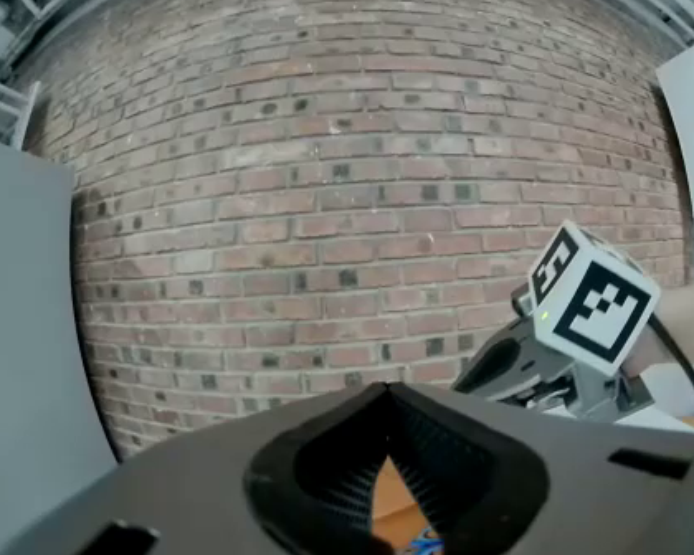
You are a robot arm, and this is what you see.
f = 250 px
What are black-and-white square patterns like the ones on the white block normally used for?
They are normally used as markers that let a camera track position and orientation.
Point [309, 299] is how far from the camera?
Around 0.554 metres.
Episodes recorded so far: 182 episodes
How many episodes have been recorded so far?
So far, 182 episodes have been recorded.
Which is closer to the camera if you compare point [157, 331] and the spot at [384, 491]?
That would be the spot at [384, 491].
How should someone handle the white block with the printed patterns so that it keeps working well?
Keep its printed faces clean and uncovered.
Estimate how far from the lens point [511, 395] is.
Roughly 0.154 metres.
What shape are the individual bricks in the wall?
Most of the bricks show a rectangular face.
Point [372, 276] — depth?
Maybe 0.543 metres.
